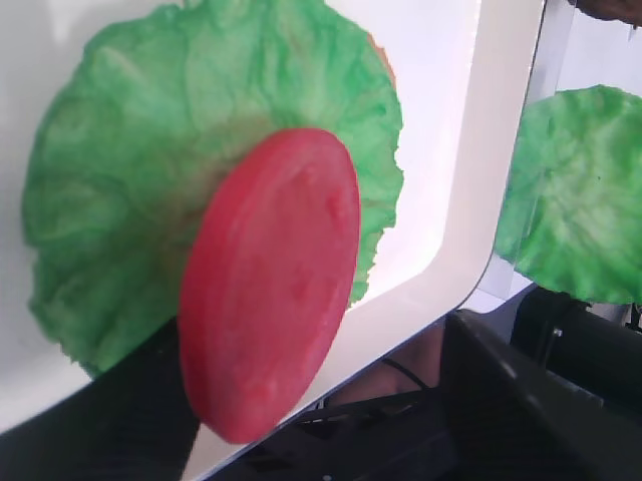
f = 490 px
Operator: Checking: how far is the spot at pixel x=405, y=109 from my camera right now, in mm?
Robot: 208mm.
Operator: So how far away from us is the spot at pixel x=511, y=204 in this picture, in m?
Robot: 0.27m.
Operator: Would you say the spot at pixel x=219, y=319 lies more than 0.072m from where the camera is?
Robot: Yes.
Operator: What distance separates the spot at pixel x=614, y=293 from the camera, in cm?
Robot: 28cm.
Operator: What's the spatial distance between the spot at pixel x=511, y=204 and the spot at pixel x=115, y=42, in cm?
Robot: 23cm.
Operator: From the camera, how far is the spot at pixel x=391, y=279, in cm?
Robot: 25cm.
